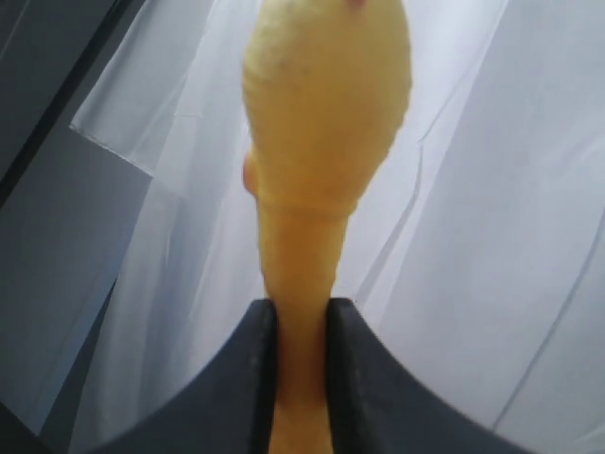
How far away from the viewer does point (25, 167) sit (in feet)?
2.186

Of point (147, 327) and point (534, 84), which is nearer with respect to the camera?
point (534, 84)

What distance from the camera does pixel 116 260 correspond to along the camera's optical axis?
0.778m

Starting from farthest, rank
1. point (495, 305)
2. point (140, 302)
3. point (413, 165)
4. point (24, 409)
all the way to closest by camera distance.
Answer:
1. point (24, 409)
2. point (140, 302)
3. point (413, 165)
4. point (495, 305)

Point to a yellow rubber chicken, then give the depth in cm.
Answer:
(326, 113), 8.5 cm

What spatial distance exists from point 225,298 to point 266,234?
509 mm

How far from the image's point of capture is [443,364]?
45.9 cm

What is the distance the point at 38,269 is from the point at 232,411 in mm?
913

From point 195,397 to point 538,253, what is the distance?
17.43 inches

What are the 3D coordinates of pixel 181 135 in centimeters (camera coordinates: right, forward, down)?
(-18.2, 71.4, -10.9)

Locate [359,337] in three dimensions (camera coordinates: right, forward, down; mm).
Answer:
(12, 94, 26)

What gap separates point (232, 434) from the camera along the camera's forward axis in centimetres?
6.3

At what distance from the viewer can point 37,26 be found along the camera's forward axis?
3.509ft

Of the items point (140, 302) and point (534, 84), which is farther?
point (140, 302)

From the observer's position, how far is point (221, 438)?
0.204 feet

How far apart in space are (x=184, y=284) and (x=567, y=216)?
1.555 ft

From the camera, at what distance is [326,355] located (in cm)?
10.8

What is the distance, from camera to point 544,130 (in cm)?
46.7
